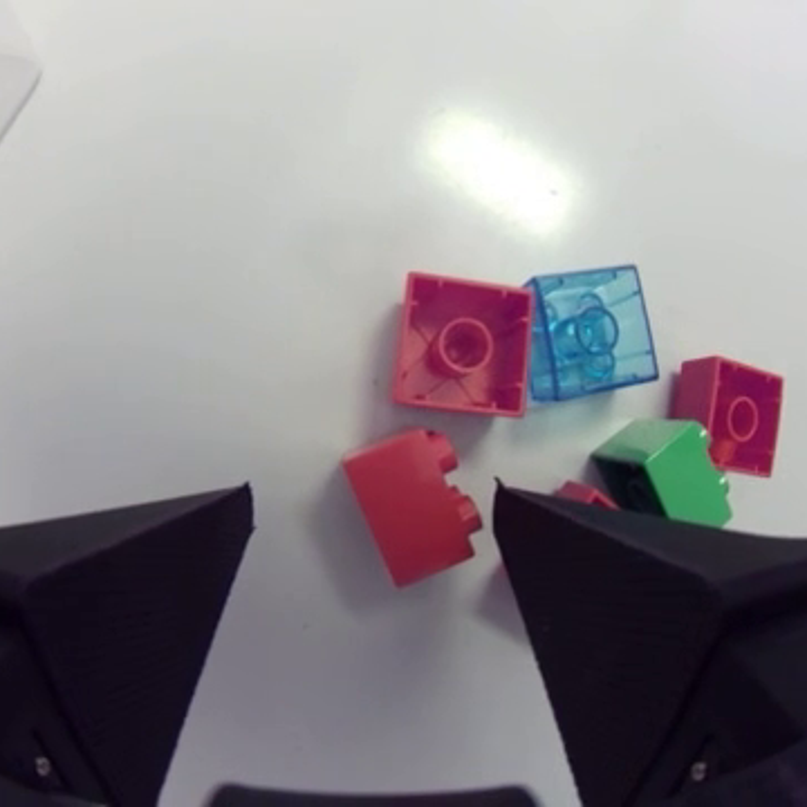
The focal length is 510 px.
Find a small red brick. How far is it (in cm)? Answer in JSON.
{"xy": [411, 505], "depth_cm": 10.7}
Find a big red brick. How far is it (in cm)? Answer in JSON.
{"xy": [462, 344], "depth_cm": 12.5}
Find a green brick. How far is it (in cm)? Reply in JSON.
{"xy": [660, 469], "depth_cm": 10.9}
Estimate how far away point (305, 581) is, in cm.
13.5
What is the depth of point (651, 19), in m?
0.154
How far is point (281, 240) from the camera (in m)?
0.143
